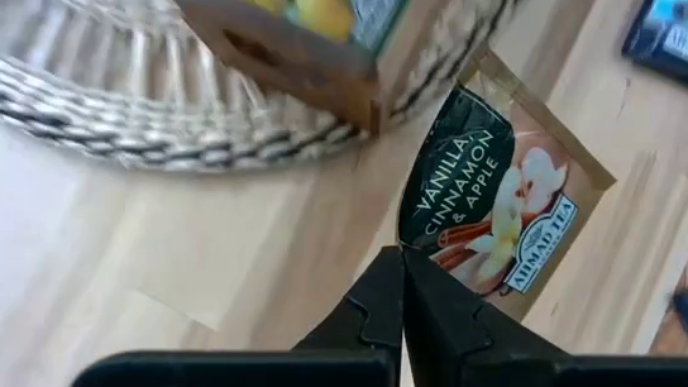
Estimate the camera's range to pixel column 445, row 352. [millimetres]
66
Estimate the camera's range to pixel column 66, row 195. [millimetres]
196
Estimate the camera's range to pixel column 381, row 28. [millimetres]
161
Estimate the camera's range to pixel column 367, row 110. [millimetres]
152
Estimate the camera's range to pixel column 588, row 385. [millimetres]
34
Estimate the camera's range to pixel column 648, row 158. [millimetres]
179
